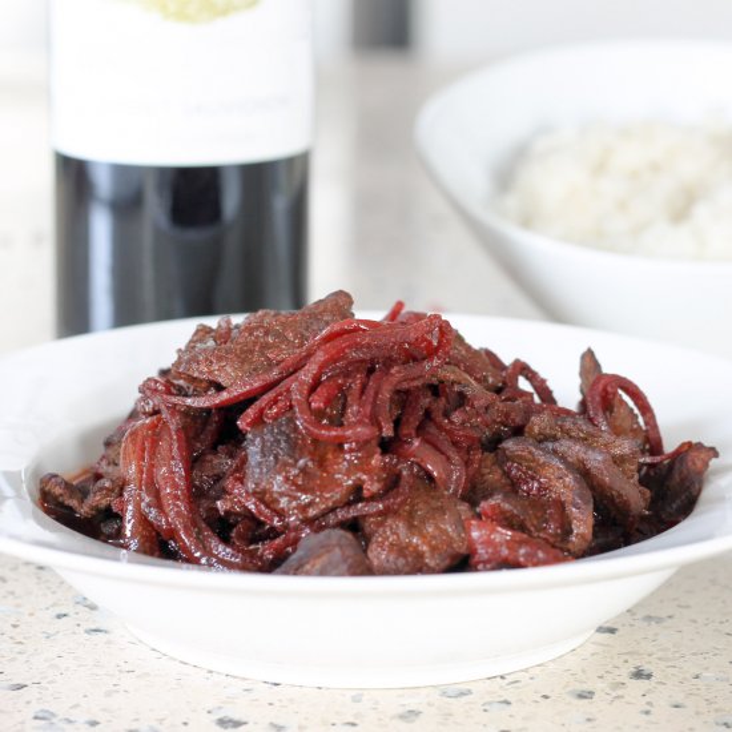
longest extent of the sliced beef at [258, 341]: 0.049 m
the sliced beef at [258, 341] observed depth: 0.580 m
